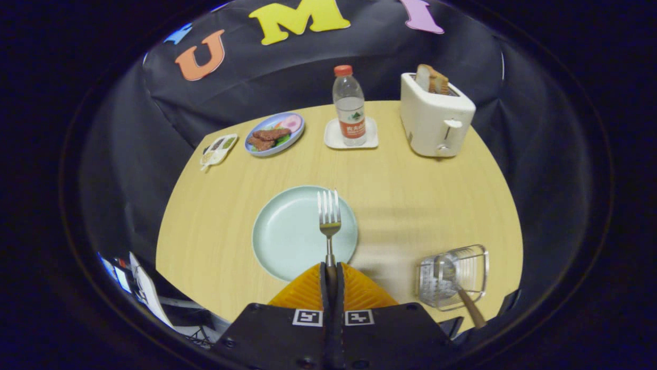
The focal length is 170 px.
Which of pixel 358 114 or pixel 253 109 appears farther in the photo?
pixel 253 109

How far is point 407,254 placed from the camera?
0.250 metres

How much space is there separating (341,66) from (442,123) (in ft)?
0.729

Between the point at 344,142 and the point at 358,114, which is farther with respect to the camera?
the point at 344,142

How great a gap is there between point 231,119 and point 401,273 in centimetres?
96.6

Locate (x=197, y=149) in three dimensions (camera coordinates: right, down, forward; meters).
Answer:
(-0.651, -0.206, 0.644)

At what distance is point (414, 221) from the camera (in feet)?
0.929

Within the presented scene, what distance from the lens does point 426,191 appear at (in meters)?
0.313

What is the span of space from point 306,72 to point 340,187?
1.810 feet

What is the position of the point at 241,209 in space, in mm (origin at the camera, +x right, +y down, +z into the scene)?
(-212, 68, 377)

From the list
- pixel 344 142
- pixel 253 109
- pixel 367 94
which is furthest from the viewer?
pixel 253 109

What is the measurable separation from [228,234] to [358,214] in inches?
12.01

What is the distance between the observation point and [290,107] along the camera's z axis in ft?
2.244

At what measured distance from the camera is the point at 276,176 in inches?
16.43

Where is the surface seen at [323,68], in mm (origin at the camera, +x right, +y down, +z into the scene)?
(-26, -516, 508)

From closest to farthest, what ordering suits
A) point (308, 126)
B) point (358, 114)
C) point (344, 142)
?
point (358, 114) → point (344, 142) → point (308, 126)

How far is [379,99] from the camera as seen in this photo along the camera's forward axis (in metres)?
0.621

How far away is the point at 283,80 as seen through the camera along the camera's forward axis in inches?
21.86

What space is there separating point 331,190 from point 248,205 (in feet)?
0.679

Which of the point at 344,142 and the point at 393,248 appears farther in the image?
the point at 344,142

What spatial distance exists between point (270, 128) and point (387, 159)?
15.54 inches

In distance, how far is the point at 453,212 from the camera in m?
0.270

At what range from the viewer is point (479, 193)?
0.888 feet
